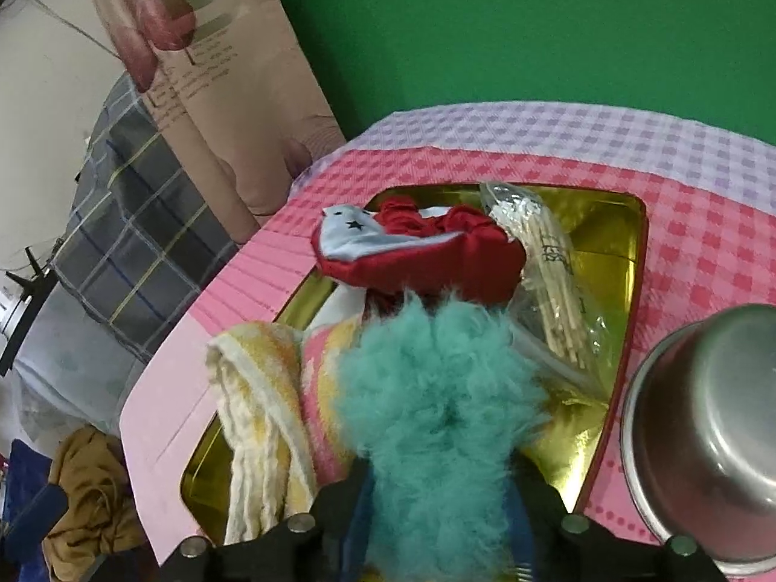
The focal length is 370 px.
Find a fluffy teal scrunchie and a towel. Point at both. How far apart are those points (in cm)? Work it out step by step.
Fluffy teal scrunchie: at (438, 398), depth ~ 10.3 cm
Towel: at (254, 359), depth ~ 13.4 cm
Difference across the image ~ 7.3 cm
Depth difference = 13.4 - 10.3 = 3.1 cm
Total distance = sqrt(difference across the image**2 + depth difference**2) = sqrt(7.3**2 + 3.1**2) = 7.9 cm
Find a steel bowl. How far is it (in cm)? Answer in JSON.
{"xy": [740, 414], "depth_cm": 9.5}
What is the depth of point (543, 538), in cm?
7.3
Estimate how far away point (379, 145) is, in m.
0.434
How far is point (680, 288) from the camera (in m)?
0.178
